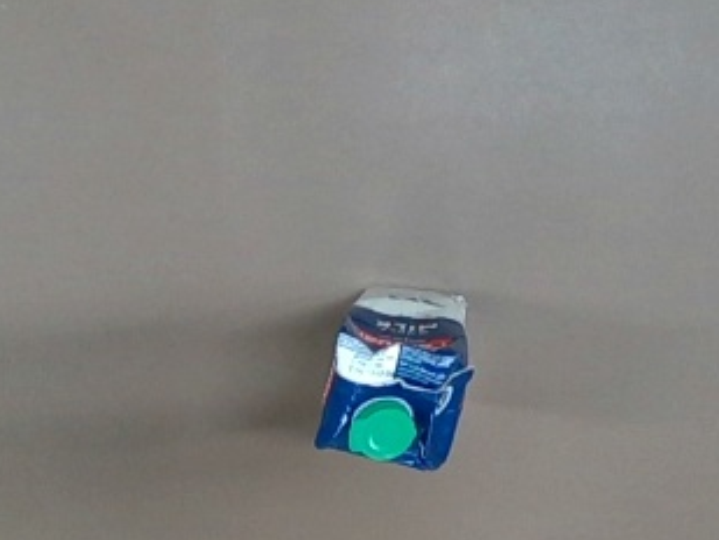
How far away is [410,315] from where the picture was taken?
55.1 cm

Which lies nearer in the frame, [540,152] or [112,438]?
[540,152]

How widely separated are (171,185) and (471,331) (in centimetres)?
24.3

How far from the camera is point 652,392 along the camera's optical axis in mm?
655

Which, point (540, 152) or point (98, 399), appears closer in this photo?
point (540, 152)

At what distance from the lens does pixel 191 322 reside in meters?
0.668

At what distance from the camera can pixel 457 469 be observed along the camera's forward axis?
67.1 cm

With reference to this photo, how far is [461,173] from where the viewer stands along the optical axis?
643 mm

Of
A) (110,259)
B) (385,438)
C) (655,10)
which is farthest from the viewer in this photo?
(110,259)

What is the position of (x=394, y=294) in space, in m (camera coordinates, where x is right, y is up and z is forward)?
(0.024, -0.017, 0.637)

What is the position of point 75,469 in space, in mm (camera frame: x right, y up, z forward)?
(-217, -152, 687)

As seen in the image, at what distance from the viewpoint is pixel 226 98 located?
647 millimetres

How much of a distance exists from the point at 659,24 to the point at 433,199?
198mm

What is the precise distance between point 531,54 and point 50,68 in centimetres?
34.7

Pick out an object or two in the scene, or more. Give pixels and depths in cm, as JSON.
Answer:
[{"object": "milk", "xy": [399, 378], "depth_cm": 46.0}]

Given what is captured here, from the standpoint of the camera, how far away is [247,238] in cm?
65.8

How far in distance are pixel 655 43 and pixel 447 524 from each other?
379mm

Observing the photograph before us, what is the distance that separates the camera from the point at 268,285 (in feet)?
2.171
